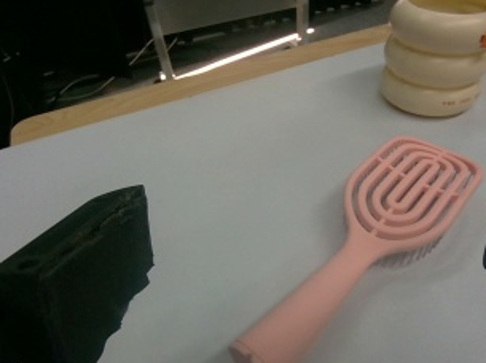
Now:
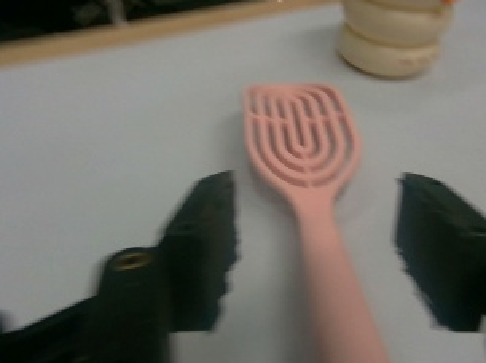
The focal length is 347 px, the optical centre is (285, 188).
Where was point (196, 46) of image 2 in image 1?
[249, 96]
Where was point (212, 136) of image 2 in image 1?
[272, 181]
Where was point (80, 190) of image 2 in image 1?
[161, 235]
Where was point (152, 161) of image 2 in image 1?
[220, 207]
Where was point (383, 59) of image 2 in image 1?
[426, 101]
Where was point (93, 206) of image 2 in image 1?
[173, 250]
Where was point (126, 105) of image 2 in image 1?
[193, 155]
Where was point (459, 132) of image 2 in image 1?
out of view
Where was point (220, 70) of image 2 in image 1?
[273, 118]
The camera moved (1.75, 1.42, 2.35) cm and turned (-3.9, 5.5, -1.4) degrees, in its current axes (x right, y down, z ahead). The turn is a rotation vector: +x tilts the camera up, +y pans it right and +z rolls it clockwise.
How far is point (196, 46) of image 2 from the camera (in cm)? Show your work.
In image 1: (249, 96)
Lens distortion: small
With the camera's turn undone = (249, 96) rotated by (3.9, -5.5, 1.4) degrees = (216, 67)
Disparity in y = 67 - 46 = 21 px
Pixels from centre = 67 - 188 = -121 px
Depth = (focal length · move down - pixels from centre · move ahead) / disparity = (347 · 1.42 - (-121) · 2.35) / 21 = (492.74 - (-284.35)) / 21 = 777.09 / 21 = 37.0 cm
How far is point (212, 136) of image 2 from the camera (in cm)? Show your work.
In image 1: (272, 181)
Lens distortion: small
With the camera's turn undone = (272, 181) rotated by (3.9, -5.5, 1.4) degrees = (239, 156)
Disparity in x = 239 - 212 = 27 px
Pixels from centre = 239 - 285 = -46 px
Depth = (focal length · move right - pixels from centre · move ahead) / disparity = (347 · 1.75 - (-46) · 2.35) / 27 = (607.25 - (-108.1)) / 27 = 715.35 / 27 = 26.5 cm
